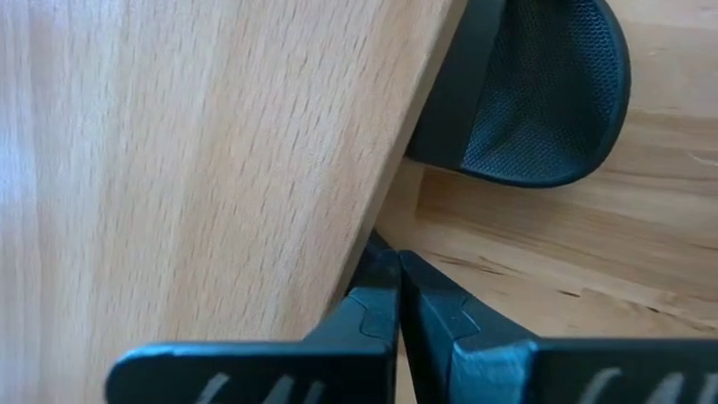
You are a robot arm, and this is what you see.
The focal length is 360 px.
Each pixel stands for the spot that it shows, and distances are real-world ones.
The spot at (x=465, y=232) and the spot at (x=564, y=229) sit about 5 cm from each other.
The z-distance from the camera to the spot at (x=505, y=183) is 18 cm.
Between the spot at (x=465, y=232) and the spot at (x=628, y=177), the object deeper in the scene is the spot at (x=465, y=232).
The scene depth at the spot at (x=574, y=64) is 16 cm.
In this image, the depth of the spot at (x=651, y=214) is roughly 18 cm.
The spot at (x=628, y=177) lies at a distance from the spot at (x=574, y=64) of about 7 cm.
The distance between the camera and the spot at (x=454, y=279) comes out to 23 cm.
